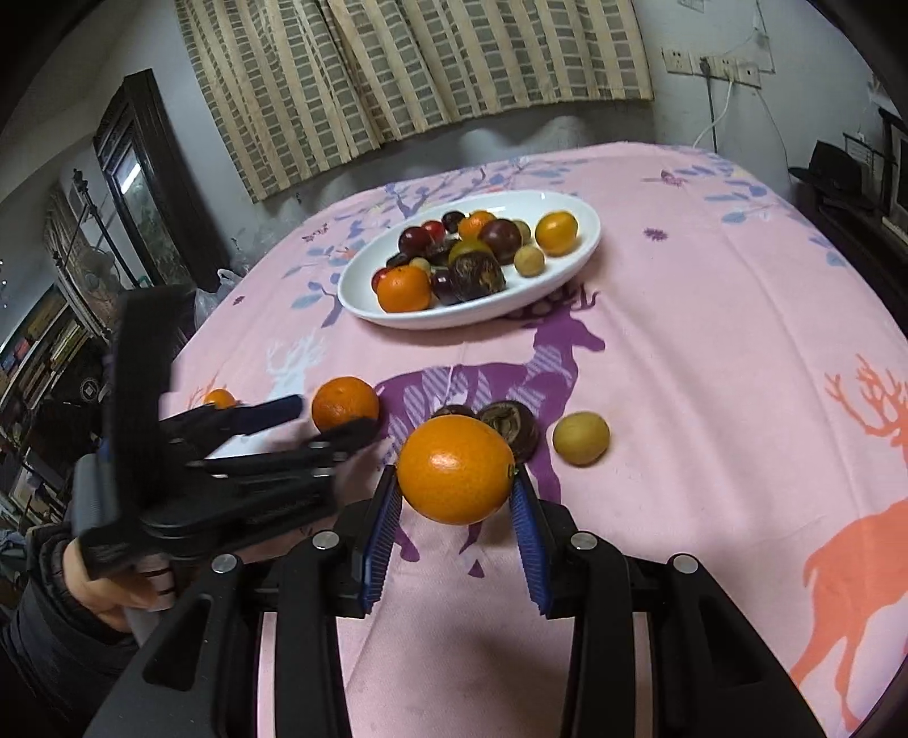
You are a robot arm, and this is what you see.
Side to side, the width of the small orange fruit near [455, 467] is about 3.6 cm.
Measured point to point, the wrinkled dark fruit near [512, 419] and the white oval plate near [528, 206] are 29.1 cm apart.
